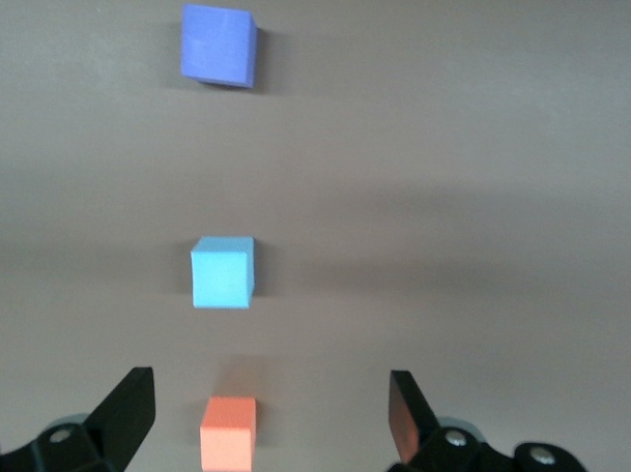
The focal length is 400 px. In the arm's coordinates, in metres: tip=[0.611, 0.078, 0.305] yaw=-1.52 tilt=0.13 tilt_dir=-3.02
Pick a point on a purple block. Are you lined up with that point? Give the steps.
Purple block: at (218, 46)
Spot straight below the gripper: (287, 219)
Gap right in the image ≈ -0.058 m
Gap up in the image ≈ 0.175 m
Image right, in the arm's axes = (cos(yaw), sin(yaw)) = (cos(-1.52), sin(-1.52)) = (0.051, -0.999)
Image up, in the arm's axes = (-sin(yaw), cos(yaw)) = (0.999, 0.051)
Move = gap right * image right + gap up * image up = -0.058 * (0.051, -0.999) + 0.175 * (0.999, 0.051) = (0.172, 0.067) m
Goal = tip + move = (0.611, 0.078) + (0.172, 0.067) = (0.783, 0.145) m
Length of the move = sqrt(0.172^2 + 0.067^2) = 0.185 m
Lined up (within 0.02 m)? 0.185 >= 0.02, so no
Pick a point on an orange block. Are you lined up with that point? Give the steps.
Orange block: at (228, 434)
Spot straight below the gripper: (287, 219)
Gap right in the image ≈ -0.075 m
Gap up in the image ≈ -0.252 m
Image right, in the arm's axes = (cos(yaw), sin(yaw)) = (cos(-1.52), sin(-1.52)) = (0.051, -0.999)
Image up, in the arm's axes = (-sin(yaw), cos(yaw)) = (0.999, 0.051)
Move = gap right * image right + gap up * image up = -0.075 * (0.051, -0.999) + (-0.252) * (0.999, 0.051) = (-0.256, 0.062) m
Goal = tip + move = (0.611, 0.078) + (-0.256, 0.062) = (0.355, 0.140) m
Length of the move = sqrt((-0.256)^2 + 0.062^2) = 0.263 m
Lined up (within 0.02 m)? 0.263 >= 0.02, so no
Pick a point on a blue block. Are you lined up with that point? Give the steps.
Blue block: at (222, 272)
Spot straight below the gripper: (287, 219)
Gap right in the image ≈ -0.067 m
Gap up in the image ≈ -0.043 m
Image right, in the arm's axes = (cos(yaw), sin(yaw)) = (cos(-1.52), sin(-1.52)) = (0.051, -0.999)
Image up, in the arm's axes = (-sin(yaw), cos(yaw)) = (0.999, 0.051)
Move = gap right * image right + gap up * image up = -0.067 * (0.051, -0.999) + (-0.043) * (0.999, 0.051) = (-0.046, 0.065) m
Goal = tip + move = (0.611, 0.078) + (-0.046, 0.065) = (0.565, 0.143) m
Length of the move = sqrt((-0.046)^2 + 0.065^2) = 0.080 m
Lined up (within 0.02 m)? 0.080 >= 0.02, so no
